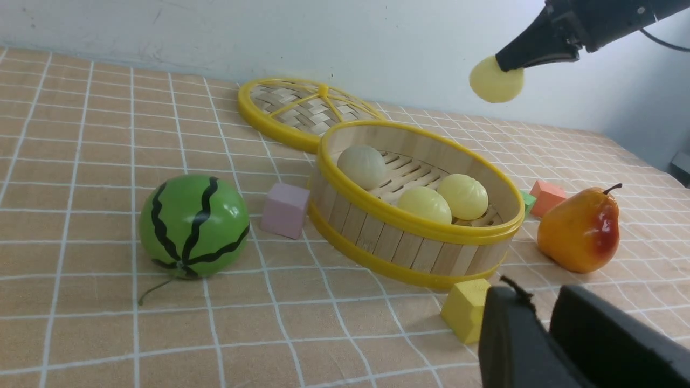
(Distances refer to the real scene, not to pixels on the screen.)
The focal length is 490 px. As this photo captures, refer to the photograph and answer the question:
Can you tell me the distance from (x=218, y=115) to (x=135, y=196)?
0.22 m

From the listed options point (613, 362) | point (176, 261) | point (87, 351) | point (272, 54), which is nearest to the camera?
point (613, 362)

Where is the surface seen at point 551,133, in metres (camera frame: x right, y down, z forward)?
(0.405, -0.132, 0.974)

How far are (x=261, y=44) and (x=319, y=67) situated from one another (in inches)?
3.90

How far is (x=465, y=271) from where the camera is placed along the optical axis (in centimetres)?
43.6

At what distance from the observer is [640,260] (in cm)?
59.9

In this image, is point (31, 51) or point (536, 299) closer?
point (536, 299)

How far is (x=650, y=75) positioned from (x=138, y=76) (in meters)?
1.00

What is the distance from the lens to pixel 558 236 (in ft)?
1.67

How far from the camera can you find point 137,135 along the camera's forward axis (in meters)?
0.52

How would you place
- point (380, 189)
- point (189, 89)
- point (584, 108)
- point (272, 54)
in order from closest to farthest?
point (380, 189), point (189, 89), point (272, 54), point (584, 108)

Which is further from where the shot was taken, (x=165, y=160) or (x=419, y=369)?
(x=165, y=160)

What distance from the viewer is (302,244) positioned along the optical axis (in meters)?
0.44

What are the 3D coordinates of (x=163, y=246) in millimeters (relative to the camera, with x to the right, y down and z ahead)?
(-123, 31, 325)

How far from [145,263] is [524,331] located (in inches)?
12.78

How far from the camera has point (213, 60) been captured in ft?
2.31

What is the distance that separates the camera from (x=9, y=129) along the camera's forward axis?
45.6cm

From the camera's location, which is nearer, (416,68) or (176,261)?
(176,261)

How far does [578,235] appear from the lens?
49.0cm

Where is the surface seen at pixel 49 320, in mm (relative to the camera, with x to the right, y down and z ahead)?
(-182, 73, 298)

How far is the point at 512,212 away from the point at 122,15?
538 millimetres

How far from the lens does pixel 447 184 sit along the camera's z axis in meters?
0.50

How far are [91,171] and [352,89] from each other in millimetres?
469
